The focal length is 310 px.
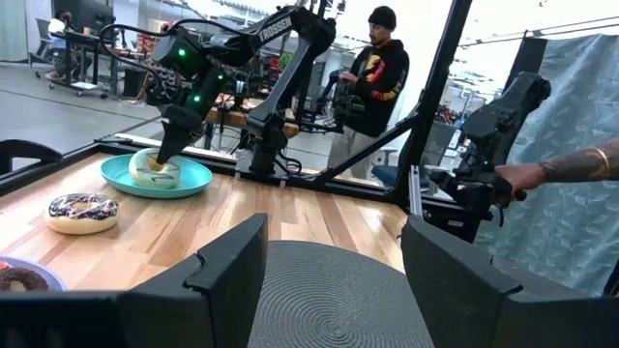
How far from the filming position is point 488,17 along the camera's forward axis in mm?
3328

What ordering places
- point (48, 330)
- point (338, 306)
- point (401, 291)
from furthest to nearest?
point (401, 291), point (338, 306), point (48, 330)

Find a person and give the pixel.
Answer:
(375, 72)

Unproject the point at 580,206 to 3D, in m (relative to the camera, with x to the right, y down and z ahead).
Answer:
(1.385, 0.153, 1.594)

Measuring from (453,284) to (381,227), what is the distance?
592mm

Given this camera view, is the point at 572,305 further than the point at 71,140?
No

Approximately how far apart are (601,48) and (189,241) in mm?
2087

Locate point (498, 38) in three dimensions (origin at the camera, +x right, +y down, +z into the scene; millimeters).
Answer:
(1958, -1452, 3249)

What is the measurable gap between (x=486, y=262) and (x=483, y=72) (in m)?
4.01

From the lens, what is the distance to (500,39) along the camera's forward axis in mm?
3250

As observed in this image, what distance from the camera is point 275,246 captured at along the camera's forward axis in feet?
1.58

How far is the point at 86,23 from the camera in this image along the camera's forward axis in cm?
403.2

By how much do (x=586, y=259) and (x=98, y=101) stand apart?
527.1 cm

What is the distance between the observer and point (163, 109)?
502mm

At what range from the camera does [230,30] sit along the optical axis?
60.1 cm

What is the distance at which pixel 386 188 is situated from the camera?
33.38 inches

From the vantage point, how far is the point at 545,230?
68.38 inches

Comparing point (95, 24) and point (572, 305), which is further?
point (95, 24)
